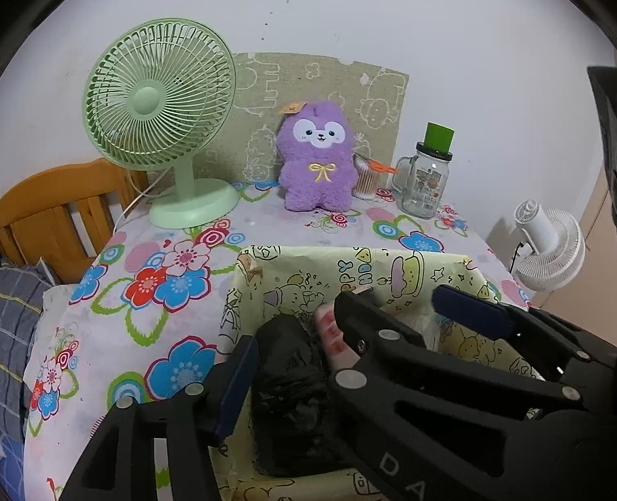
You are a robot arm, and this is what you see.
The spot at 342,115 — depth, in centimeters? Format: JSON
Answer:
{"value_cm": 43.7}
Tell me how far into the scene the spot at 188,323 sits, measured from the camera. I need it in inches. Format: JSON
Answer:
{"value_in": 9.0}
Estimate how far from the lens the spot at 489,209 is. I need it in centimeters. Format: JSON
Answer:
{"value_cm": 63.3}
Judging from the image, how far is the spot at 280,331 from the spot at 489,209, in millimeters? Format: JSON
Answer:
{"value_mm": 774}
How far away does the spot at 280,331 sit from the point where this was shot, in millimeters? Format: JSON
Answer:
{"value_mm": 164}
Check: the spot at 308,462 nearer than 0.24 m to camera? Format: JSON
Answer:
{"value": true}
